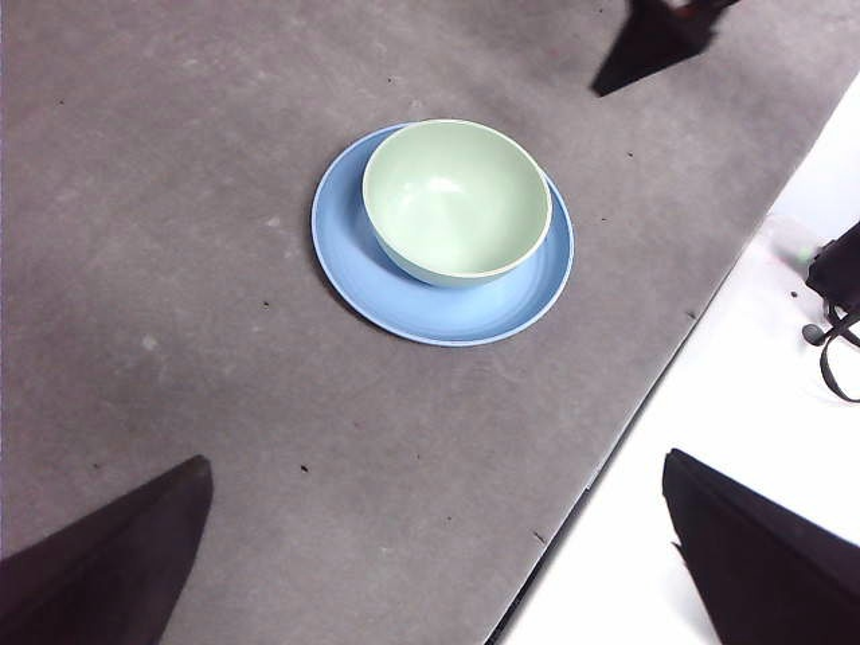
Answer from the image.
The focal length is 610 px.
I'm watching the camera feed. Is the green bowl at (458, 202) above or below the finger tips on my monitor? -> above
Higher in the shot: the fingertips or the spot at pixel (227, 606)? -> the fingertips
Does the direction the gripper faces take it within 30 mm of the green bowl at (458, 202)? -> yes
